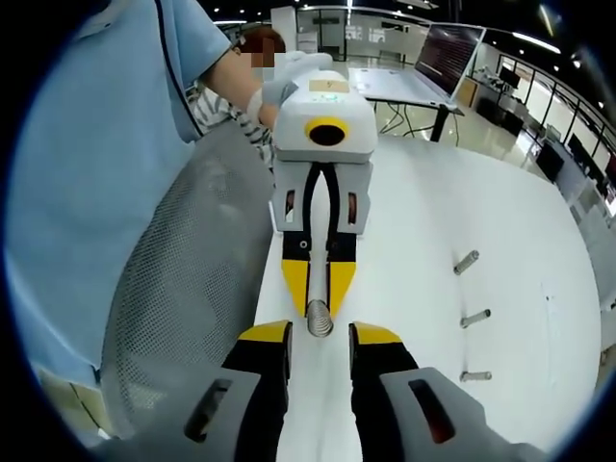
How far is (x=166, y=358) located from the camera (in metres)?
0.14

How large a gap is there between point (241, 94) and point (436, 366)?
1.417ft

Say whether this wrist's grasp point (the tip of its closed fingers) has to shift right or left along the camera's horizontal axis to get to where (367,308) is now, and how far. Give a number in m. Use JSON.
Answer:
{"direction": "right", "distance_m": 0.063}

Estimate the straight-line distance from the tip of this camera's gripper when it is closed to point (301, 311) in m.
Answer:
0.03

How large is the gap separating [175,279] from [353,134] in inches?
9.13

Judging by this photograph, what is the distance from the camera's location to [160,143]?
0.470ft

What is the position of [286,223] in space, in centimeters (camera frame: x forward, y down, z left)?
(15.8, -0.9, 2.3)

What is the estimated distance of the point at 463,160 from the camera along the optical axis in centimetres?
44.1

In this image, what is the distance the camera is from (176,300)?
0.19 meters

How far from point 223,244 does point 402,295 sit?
25.8cm

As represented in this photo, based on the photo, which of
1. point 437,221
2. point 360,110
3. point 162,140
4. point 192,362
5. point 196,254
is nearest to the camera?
point 360,110

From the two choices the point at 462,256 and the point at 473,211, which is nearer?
the point at 462,256

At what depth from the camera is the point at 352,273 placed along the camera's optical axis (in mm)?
154

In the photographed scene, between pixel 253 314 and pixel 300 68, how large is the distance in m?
0.31

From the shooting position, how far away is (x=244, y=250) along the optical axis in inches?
11.65

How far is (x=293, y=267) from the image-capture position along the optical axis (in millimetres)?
153

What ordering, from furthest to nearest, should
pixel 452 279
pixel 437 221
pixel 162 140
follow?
pixel 437 221, pixel 452 279, pixel 162 140

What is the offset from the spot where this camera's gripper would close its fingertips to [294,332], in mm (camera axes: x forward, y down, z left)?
(113, 62, 32)

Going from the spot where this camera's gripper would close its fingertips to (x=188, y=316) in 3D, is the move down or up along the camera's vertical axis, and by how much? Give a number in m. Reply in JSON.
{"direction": "down", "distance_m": 0.034}

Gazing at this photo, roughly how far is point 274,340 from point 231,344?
0.21m

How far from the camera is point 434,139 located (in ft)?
1.92

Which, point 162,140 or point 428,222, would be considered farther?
point 428,222

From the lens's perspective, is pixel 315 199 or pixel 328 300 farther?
pixel 315 199

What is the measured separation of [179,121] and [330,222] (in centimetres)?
22.5

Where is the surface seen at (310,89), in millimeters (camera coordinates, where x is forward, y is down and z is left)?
(101, -88, 3)

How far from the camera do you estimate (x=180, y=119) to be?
182mm

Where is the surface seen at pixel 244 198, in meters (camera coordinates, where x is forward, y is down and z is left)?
(0.305, -0.058, 0.112)
